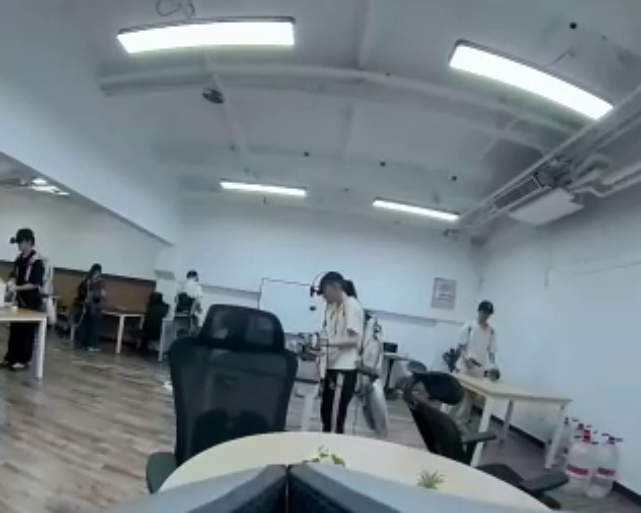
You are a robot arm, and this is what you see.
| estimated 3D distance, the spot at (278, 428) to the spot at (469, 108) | 3.61 metres. |
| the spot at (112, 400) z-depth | 2.60 metres. |
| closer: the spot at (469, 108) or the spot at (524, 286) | The spot at (469, 108). |
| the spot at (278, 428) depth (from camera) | 1.13 metres. |
